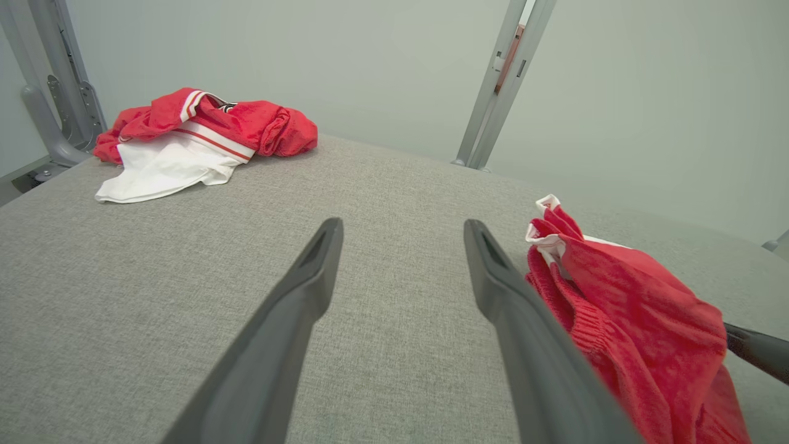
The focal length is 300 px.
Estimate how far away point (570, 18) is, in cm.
57.7
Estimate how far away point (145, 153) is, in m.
0.294
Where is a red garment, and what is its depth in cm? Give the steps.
Pixel: (264, 127)
Edge pixels: (112, 126), (314, 124)
Apparent size = √((314 - 112)² + (126 - 124)²) = 202 px
Actual size ≈ 21.9 cm
Depth = focal length · actual size / apparent size = 300 · 21.9 / 202 = 32.5 cm
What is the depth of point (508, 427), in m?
0.179
